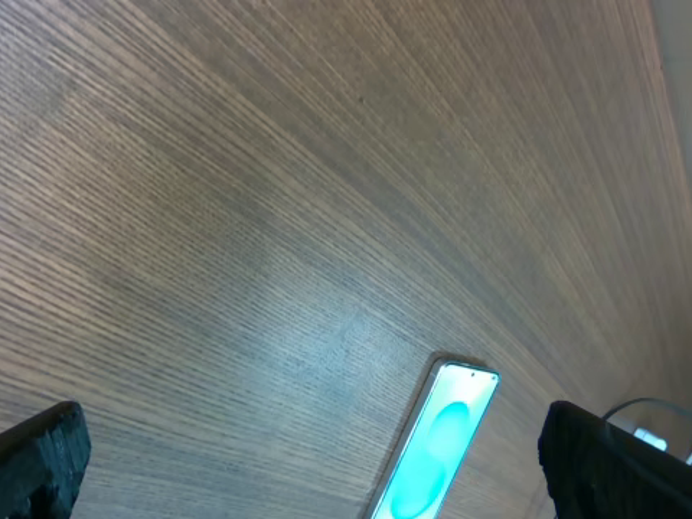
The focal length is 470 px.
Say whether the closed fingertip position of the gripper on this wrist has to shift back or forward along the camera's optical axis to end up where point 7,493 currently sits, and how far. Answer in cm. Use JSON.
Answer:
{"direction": "back", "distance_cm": 2.7}

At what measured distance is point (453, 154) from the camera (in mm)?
260

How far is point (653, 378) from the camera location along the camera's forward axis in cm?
57.0

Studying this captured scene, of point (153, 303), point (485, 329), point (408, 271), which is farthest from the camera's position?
point (485, 329)

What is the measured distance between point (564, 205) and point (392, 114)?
178 mm

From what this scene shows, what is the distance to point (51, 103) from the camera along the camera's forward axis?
144mm

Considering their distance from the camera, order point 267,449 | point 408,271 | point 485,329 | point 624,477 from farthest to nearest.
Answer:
point 485,329
point 408,271
point 267,449
point 624,477

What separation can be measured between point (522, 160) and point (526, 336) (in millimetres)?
140

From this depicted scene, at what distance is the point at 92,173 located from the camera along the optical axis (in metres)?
0.157

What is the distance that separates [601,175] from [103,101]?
0.344m

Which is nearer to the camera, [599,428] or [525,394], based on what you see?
[599,428]

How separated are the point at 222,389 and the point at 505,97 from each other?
0.220m

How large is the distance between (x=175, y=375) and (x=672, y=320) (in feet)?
1.852

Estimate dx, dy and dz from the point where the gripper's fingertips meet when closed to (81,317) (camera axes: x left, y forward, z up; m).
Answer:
(0.092, 0.073, 0.012)

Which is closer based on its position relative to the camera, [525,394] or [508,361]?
[508,361]

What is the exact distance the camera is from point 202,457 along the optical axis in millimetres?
218

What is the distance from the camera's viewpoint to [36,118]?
5.62 inches

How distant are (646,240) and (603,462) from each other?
43.5 cm

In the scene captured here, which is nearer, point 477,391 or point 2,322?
point 2,322

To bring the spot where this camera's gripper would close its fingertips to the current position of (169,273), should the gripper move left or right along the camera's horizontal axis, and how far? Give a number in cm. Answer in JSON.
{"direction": "left", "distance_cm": 6.4}

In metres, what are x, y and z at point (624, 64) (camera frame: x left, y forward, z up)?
(-0.194, 0.335, 0.136)

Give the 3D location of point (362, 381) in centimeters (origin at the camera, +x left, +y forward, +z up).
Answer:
(-0.9, 26.9, -7.0)

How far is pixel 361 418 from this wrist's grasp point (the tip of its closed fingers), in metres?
0.193

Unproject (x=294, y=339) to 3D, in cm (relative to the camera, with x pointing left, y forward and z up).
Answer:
(2.6, 23.1, -4.0)

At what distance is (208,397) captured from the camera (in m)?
0.210

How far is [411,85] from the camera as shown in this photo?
0.752 feet

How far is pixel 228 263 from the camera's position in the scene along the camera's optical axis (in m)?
0.198
